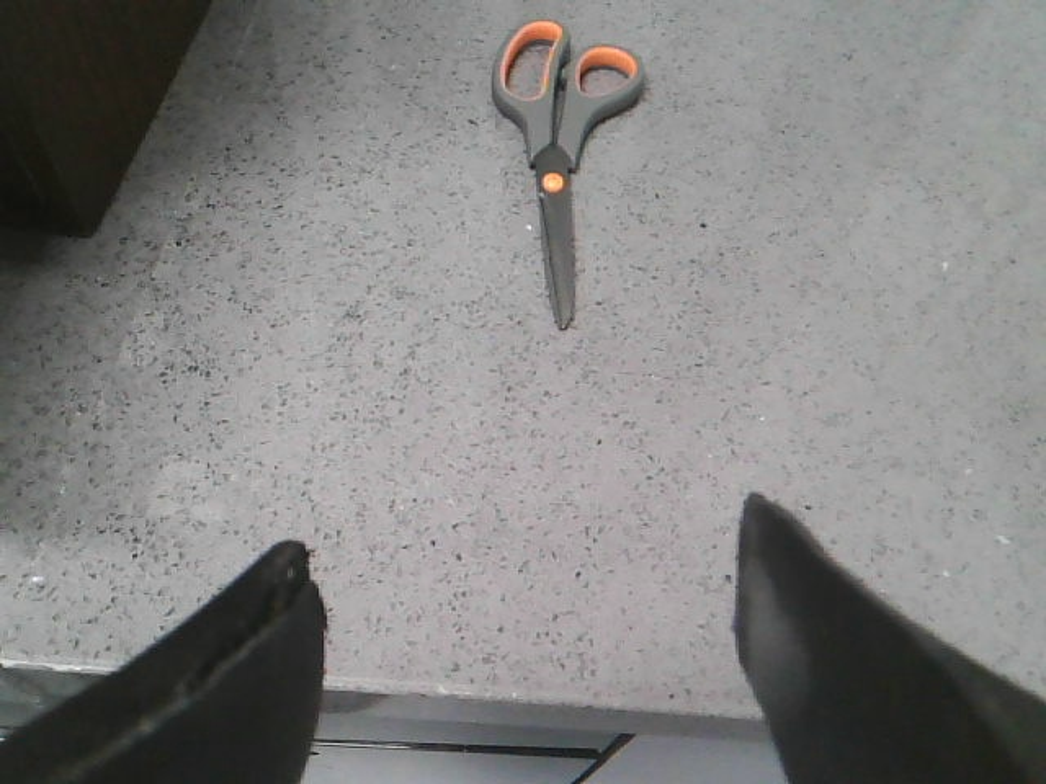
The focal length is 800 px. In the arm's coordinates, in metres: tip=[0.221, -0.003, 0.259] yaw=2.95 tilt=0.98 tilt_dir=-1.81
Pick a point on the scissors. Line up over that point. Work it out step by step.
Scissors: at (558, 118)
Spot straight below the gripper: (500, 780)
Gap right in the image ≈ 0.026 m
Gap up in the image ≈ 0.297 m
Image right, in the arm's axes = (cos(yaw), sin(yaw)) = (cos(2.95), sin(2.95)) = (-0.982, 0.190)
Image up, in the arm's axes = (-sin(yaw), cos(yaw)) = (-0.190, -0.982)
Move = gap right × image right + gap up × image up = 0.026 × (-0.982, 0.190) + 0.297 × (-0.190, -0.982) = (-0.082, -0.287) m
Goal = tip + move = (0.221, -0.003) + (-0.082, -0.287) = (0.139, -0.290) m
Length of the move = √((-0.082)² + (-0.287)²) = 0.298 m
Lined up before the move (within 0.02 m)? 0.298 ≥ 0.02, so no
